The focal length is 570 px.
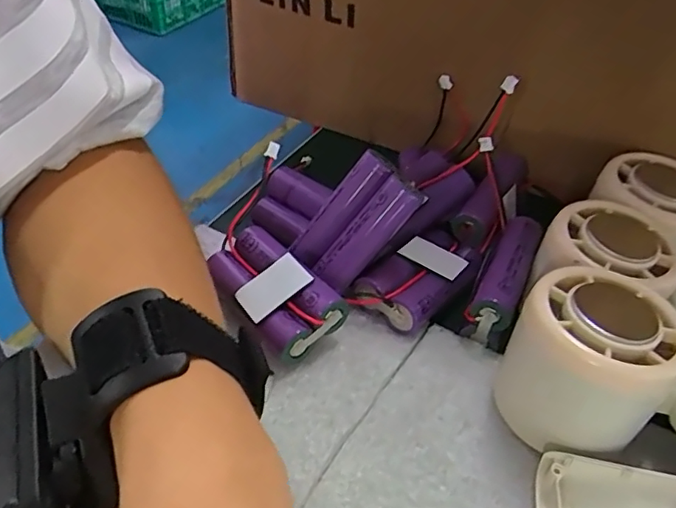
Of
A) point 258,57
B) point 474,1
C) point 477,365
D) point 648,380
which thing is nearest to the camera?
point 648,380

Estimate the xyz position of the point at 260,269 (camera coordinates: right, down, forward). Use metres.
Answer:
(-0.035, 0.007, 0.253)

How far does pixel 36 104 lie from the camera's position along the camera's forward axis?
21.0 cm

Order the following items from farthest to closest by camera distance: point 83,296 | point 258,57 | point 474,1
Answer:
point 258,57, point 474,1, point 83,296

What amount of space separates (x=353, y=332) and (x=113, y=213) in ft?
0.371

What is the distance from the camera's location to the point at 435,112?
34.1 centimetres

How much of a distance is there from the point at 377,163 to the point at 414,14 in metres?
0.203

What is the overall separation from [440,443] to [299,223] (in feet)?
0.440

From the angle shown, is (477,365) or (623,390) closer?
(623,390)

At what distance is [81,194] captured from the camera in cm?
22.6

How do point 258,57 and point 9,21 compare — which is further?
point 258,57

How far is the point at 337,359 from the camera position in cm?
24.2

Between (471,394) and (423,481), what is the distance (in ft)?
0.140

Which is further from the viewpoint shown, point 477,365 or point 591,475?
point 477,365

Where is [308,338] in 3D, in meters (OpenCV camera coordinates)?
(-0.012, 0.034, 0.231)

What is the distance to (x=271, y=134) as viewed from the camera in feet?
5.457

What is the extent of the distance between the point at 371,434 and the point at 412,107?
8.04 inches

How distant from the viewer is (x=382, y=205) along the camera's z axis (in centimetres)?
24.0

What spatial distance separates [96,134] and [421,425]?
0.589 ft

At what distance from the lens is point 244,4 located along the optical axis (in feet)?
1.186

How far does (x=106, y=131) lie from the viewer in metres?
0.243

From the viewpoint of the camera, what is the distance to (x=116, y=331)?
16.9cm

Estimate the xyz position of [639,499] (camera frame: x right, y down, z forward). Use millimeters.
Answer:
(105, 86, 198)
